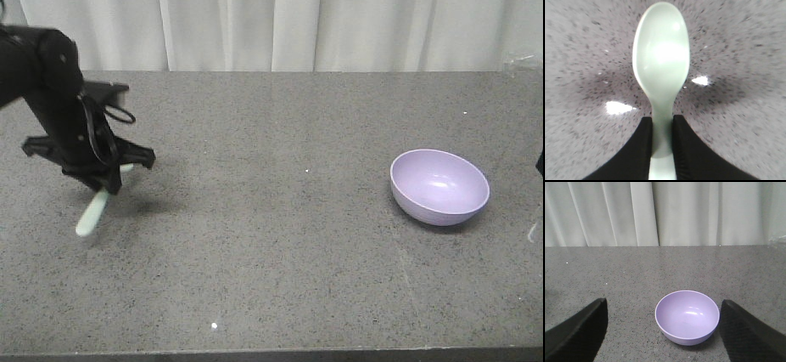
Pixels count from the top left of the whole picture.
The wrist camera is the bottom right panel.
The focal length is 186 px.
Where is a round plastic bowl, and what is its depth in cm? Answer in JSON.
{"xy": [687, 317], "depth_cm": 43.3}
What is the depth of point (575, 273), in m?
0.669
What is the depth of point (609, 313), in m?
0.488
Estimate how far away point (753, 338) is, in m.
0.083
